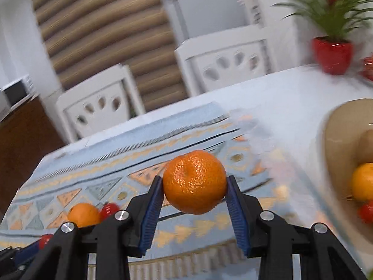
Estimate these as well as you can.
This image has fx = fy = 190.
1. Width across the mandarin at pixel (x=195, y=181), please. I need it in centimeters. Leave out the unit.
4.0
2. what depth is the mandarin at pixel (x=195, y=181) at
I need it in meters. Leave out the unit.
0.104
